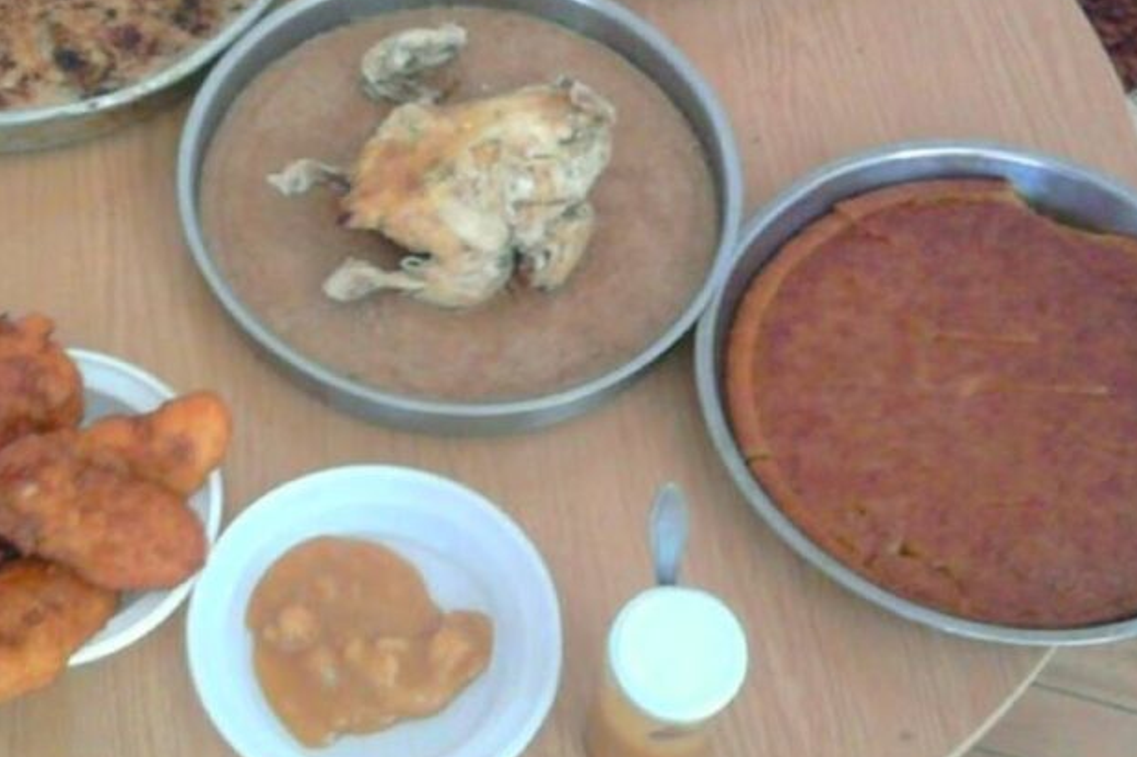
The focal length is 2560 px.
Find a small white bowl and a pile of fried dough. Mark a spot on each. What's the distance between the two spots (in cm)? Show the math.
Small white bowl: pixel (450, 577), depth ≈ 145.9 cm
Pile of fried dough: pixel (21, 500), depth ≈ 138.3 cm
Difference in the image plane ≈ 24.2 cm
Depth difference = 145.9 - 138.3 = 7.6 cm
Total distance = √(difference in the image plane² + depth difference²) = √(24.2² + 7.6²) = 25.4 cm
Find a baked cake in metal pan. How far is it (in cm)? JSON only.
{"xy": [992, 407], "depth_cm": 151.4}
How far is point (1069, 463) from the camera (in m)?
1.495
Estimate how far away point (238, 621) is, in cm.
142.8
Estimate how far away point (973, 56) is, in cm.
168.1
